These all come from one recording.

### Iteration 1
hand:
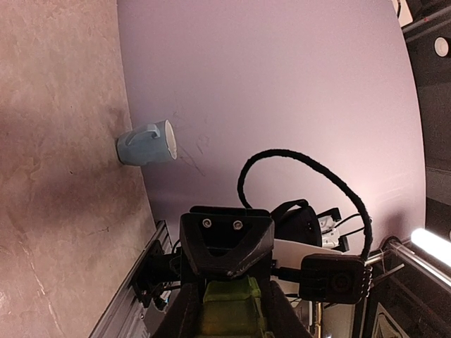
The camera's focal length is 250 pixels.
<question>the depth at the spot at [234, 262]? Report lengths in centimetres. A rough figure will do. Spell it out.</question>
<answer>Eleven centimetres.</answer>

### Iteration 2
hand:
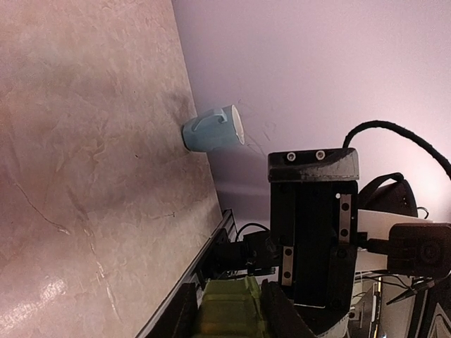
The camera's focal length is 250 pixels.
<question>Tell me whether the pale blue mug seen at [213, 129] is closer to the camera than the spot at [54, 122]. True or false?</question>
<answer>False.</answer>

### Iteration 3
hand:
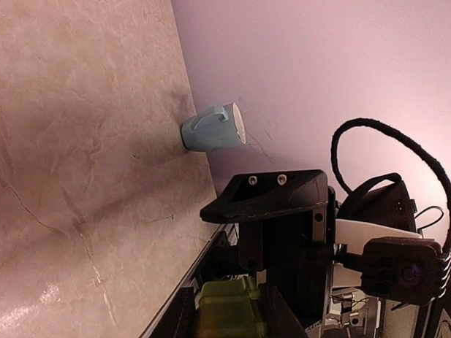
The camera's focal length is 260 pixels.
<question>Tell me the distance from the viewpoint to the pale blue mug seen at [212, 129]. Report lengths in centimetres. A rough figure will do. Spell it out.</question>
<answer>Forty-six centimetres.</answer>
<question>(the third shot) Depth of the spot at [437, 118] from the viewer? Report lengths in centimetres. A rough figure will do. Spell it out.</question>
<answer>Fifty-four centimetres.</answer>
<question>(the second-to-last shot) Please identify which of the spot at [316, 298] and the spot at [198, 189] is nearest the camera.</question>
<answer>The spot at [316, 298].</answer>

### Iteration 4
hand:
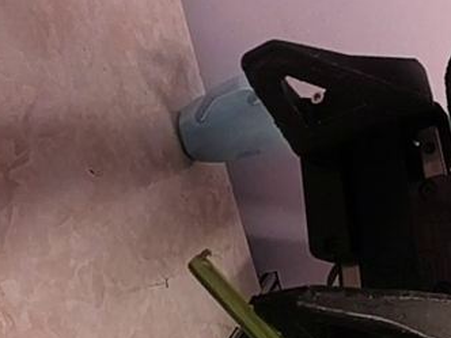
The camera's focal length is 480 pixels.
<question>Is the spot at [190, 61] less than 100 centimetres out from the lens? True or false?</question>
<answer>True.</answer>
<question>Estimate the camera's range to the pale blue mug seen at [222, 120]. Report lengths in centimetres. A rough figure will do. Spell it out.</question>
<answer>Forty-seven centimetres.</answer>
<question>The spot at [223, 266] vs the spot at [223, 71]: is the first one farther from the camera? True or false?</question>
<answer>False.</answer>
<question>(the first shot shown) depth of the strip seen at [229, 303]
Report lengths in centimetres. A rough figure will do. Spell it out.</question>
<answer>Nine centimetres.</answer>
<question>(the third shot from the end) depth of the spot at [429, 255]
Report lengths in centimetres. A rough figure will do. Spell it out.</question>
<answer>Eleven centimetres.</answer>
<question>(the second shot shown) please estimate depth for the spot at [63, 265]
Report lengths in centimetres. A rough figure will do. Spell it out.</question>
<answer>Seventeen centimetres.</answer>
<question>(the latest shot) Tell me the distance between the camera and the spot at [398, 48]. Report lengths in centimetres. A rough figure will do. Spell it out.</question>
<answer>Sixty-two centimetres.</answer>
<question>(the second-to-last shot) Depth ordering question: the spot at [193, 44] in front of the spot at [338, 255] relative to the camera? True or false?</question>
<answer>False.</answer>
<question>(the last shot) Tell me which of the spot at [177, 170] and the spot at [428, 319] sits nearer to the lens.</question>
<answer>The spot at [428, 319].</answer>
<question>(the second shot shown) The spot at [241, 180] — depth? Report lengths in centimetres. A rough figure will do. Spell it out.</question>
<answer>Seventy centimetres.</answer>
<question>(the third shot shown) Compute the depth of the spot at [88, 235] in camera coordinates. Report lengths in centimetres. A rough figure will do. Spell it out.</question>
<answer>Twenty-two centimetres.</answer>
